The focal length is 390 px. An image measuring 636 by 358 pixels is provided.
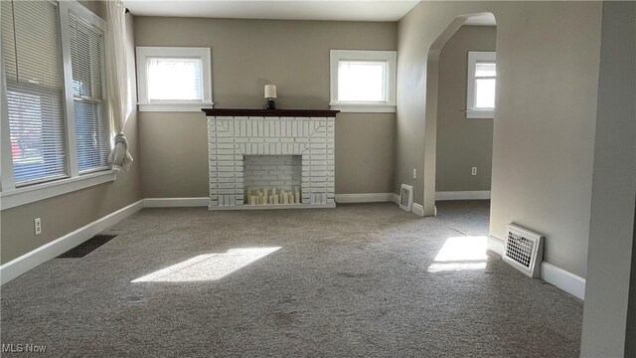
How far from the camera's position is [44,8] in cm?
314

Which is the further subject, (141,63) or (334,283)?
(141,63)

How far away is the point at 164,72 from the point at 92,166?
1932 millimetres

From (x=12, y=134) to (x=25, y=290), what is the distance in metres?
1.07

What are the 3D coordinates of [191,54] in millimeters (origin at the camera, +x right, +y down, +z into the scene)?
(-1717, -1690, 5316)

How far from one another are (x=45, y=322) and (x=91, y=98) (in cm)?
261

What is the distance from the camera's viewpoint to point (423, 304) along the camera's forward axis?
2271 millimetres

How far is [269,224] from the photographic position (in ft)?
14.5

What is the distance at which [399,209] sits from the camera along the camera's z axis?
5.27 metres

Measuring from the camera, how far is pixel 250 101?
5504 millimetres

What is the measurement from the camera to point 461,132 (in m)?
5.88

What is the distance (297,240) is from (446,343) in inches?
80.6

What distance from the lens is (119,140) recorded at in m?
4.29

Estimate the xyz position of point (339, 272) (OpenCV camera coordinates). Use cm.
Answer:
(15, 67, 282)

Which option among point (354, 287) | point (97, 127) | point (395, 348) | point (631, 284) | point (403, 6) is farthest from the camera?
point (403, 6)

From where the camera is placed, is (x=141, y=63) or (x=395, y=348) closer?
(x=395, y=348)

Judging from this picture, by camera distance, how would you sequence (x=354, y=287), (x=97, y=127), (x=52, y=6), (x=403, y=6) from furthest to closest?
(x=403, y=6) > (x=97, y=127) > (x=52, y=6) > (x=354, y=287)

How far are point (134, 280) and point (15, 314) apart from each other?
66 centimetres

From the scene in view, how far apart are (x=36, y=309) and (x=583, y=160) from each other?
329 centimetres

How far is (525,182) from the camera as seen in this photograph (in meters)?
2.91

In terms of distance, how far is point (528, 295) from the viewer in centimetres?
241

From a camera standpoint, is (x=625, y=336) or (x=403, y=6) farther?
(x=403, y=6)

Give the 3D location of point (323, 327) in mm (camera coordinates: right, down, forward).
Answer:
(28, 762, 2012)
